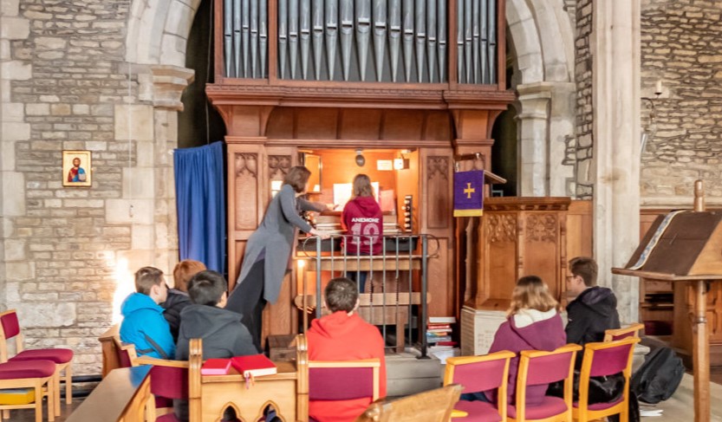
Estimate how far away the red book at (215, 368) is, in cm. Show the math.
Opposite edges: (201, 366), (230, 366)
Physical span: about 12.8 cm
Span in pixels = 230 - 201 = 29 px
Focal length: about 690 px
Depth = focal length * physical span / span in pixels = 690 * 12.8 / 29 = 304.6 cm
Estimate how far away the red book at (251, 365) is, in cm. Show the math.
Opposite edges: (234, 368), (274, 363)
Physical span: about 17.9 cm
Span in pixels = sqrt((274 - 234)^2 + (368 - 363)^2) = 40 px
Depth = focal length * physical span / span in pixels = 690 * 17.9 / 40 = 308.8 cm
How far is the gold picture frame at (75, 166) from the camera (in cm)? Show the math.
Opposite edges: (76, 150), (76, 186)
Physical span: about 36.1 cm
Span in pixels = 186 - 150 = 36 px
Depth = focal length * physical span / span in pixels = 690 * 36.1 / 36 = 691.9 cm
